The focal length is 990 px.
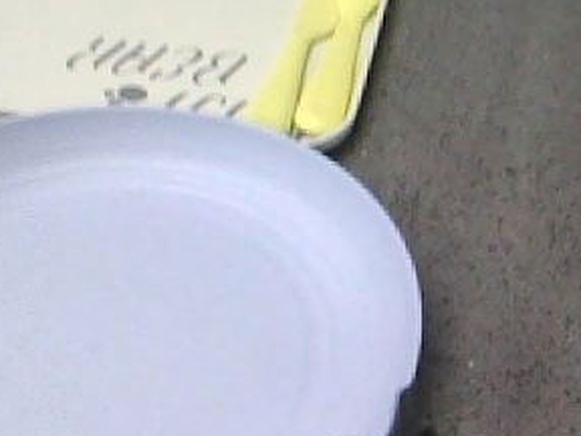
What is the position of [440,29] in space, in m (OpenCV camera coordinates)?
(0.079, -0.099, 0.518)

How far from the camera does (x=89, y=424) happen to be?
13.14 inches

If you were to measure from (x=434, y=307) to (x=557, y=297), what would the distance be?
0.159 feet

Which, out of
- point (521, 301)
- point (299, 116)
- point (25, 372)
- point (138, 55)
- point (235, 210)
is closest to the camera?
point (25, 372)

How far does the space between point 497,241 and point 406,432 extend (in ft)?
0.39

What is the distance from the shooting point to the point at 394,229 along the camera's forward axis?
1.174 feet

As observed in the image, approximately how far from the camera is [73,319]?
367 mm

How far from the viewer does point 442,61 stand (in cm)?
49.5

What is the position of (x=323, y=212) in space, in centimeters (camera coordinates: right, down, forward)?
(1.3, -0.2, 38.3)

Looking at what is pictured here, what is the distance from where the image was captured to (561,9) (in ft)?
1.75

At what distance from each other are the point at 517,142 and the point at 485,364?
132 millimetres

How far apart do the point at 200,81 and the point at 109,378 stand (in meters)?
0.18

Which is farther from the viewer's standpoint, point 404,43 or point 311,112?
point 404,43

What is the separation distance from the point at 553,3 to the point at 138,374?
1.059 feet

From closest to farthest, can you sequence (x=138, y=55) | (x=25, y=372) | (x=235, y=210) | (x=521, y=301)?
(x=25, y=372), (x=521, y=301), (x=235, y=210), (x=138, y=55)

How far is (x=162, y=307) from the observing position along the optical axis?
37.0cm

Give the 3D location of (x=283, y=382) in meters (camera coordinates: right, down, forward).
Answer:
(-0.002, 0.057, 0.342)

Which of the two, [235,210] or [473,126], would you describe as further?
[473,126]

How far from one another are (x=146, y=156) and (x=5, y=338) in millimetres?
95

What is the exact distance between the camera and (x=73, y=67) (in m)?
0.48

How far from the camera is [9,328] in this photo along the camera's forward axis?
36.6 cm

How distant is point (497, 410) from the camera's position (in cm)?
33.7

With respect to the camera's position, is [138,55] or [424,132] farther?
[138,55]
